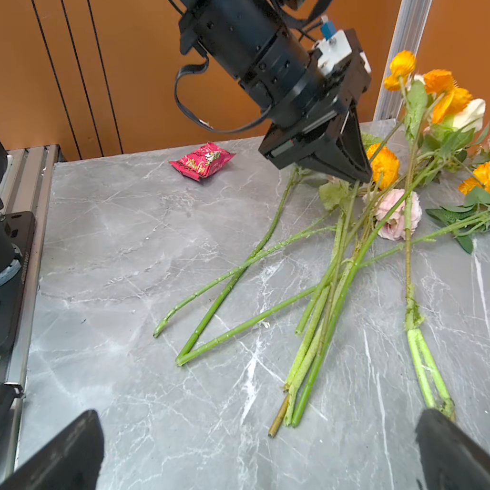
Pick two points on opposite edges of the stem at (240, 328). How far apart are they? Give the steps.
Physical size: about 14.7 cm
Edges: (176, 363), (316, 287)
Size in pixels = sqrt((316 - 176)^2 + (363 - 287)^2) = 159 px
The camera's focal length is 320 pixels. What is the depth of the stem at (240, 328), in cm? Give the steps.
Depth = focal length * physical size / size in pixels = 320 * 14.7 / 159 = 29.6 cm
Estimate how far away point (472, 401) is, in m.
0.253
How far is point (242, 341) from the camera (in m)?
0.285
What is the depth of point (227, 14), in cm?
22.5
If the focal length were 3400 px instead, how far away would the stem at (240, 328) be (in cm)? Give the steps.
Depth = focal length * physical size / size in pixels = 3400 * 14.7 / 159 = 314.3 cm
